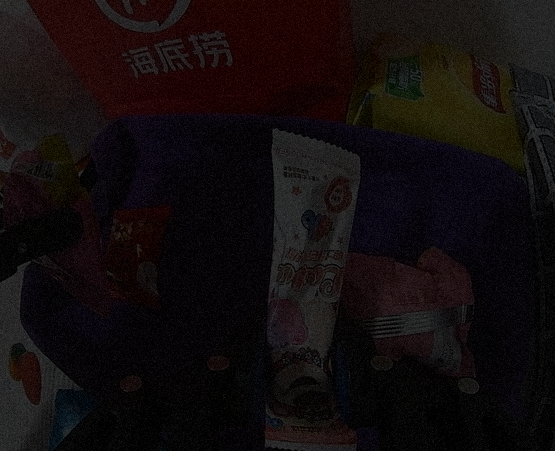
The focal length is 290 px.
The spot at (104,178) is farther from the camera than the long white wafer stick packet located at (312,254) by 4.8 in.
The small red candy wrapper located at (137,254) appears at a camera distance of 6.8 in.
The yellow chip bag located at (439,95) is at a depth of 6.4 in.
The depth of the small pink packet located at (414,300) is 4.2 in.
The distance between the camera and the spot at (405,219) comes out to 6.5 in.
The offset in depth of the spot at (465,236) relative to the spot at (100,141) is -2.9 in.
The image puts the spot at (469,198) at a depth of 5.9 in.
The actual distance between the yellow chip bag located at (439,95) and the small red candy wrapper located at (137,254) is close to 9.1 in.
